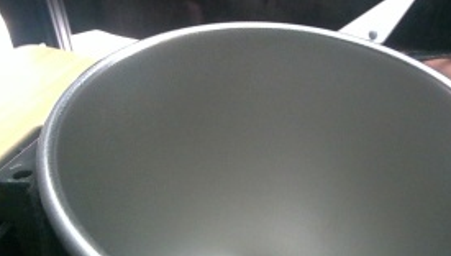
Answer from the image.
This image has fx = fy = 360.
The depth of the surface at <299, 18> is 112 cm.
The distance from the camera to the surface at <250, 156> is 13 cm.
Seen from the camera, the surface at <269, 239> lies at a depth of 14 cm.
The distance between the lens and the surface at <64, 0> is 133 cm.
